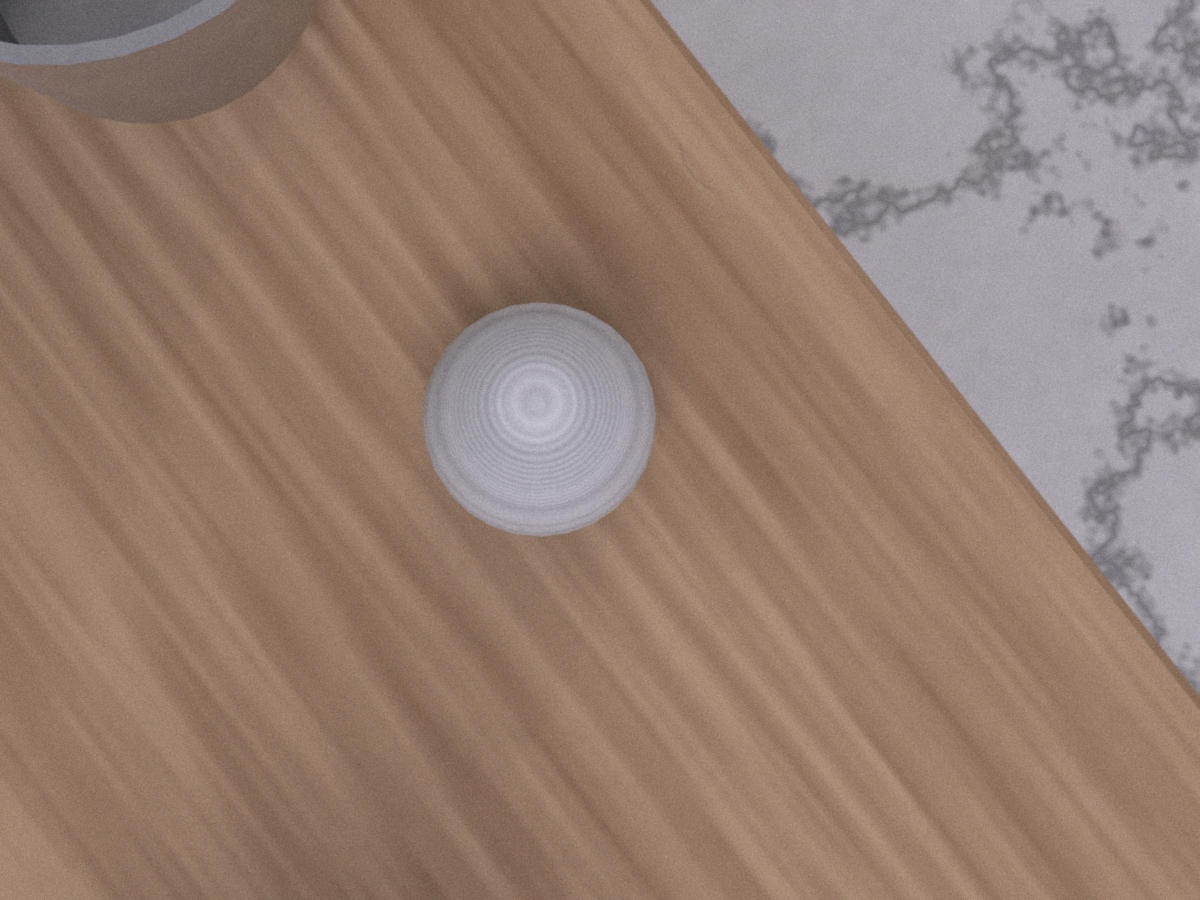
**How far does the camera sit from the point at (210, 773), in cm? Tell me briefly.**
Relative to the camera, the point at (210, 773) sits at a depth of 47.8 cm.

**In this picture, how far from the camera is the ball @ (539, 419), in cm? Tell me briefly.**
From the lens, the ball @ (539, 419) is about 44.6 cm away.

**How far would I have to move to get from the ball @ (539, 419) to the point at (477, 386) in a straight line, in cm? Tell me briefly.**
The distance separating the ball @ (539, 419) and the point at (477, 386) is roughly 1.2 cm.

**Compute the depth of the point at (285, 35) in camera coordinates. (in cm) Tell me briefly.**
From where the picture was taken, the point at (285, 35) is about 47.2 cm away.

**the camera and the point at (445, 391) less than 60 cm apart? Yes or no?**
Yes.

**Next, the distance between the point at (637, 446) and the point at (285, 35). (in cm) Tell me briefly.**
Between the point at (637, 446) and the point at (285, 35), the distance is 9.5 cm.

